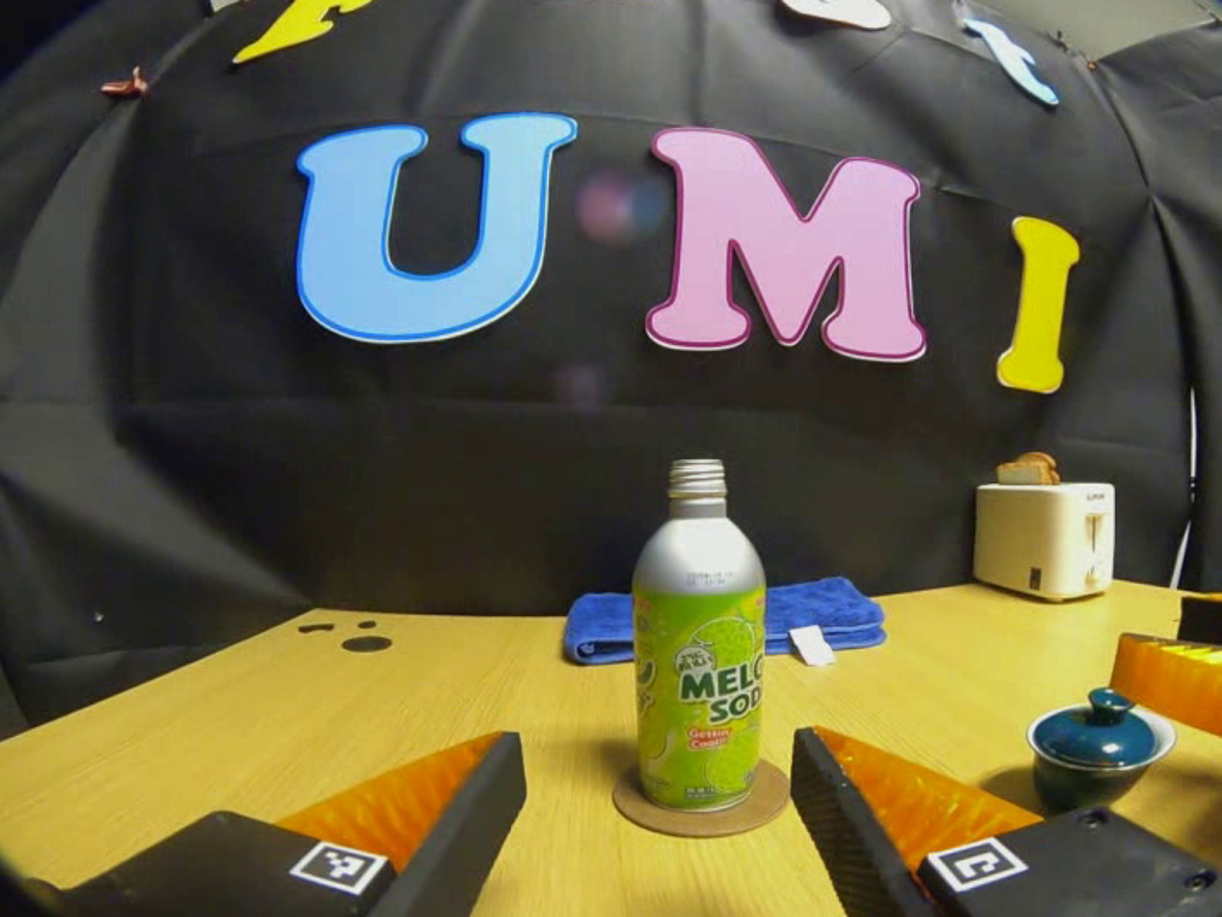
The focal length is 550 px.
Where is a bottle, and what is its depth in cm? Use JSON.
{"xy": [699, 572], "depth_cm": 23.8}
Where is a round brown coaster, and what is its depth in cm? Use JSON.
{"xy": [762, 805], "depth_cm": 24.3}
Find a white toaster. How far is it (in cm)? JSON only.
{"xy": [1045, 524], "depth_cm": 59.0}
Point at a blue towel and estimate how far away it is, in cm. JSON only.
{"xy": [831, 607], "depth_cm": 58.6}
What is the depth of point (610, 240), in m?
0.560
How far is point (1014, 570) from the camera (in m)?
0.649
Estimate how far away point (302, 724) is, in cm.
31.5
